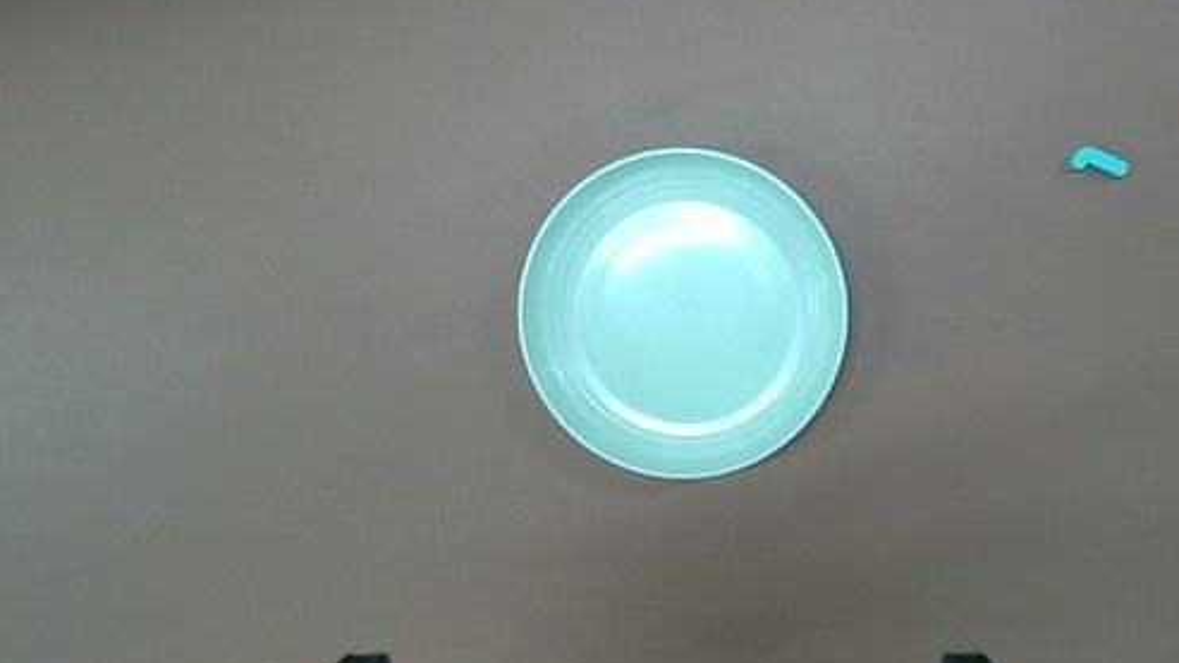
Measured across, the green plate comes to 19.8 cm.
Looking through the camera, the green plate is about 57.0 cm away.
